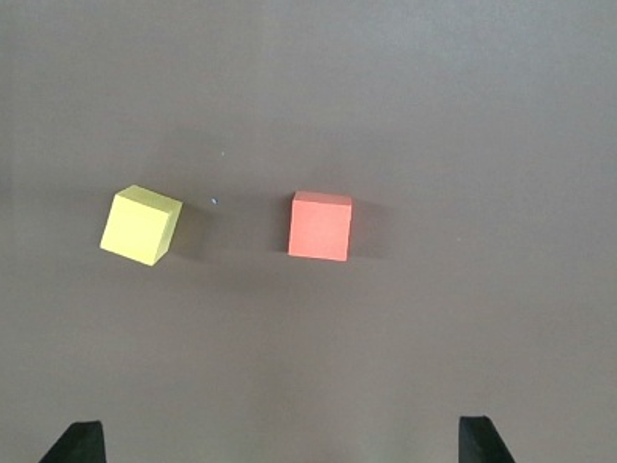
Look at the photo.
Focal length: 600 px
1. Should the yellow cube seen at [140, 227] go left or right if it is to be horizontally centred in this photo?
right
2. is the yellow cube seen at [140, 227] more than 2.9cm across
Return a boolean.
true
